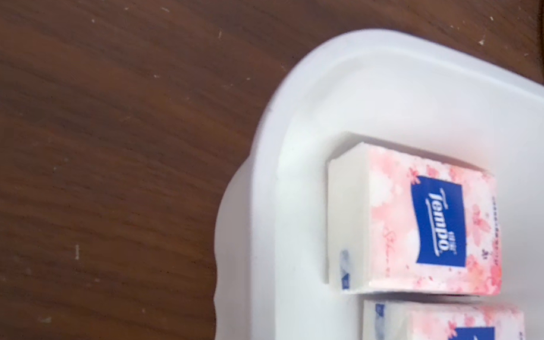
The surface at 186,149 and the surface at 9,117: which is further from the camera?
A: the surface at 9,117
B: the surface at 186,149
B: the surface at 186,149
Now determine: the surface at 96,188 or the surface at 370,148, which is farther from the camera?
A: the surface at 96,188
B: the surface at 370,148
B: the surface at 370,148
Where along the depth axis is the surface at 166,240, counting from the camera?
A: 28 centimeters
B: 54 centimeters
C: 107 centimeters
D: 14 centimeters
D: 14 centimeters
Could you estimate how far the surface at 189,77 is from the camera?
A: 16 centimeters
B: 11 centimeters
A: 16 centimeters
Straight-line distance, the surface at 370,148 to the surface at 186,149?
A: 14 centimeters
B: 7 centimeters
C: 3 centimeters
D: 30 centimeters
B: 7 centimeters
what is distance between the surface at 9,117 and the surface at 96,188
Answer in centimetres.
3 centimeters.
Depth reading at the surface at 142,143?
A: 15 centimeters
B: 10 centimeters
A: 15 centimeters
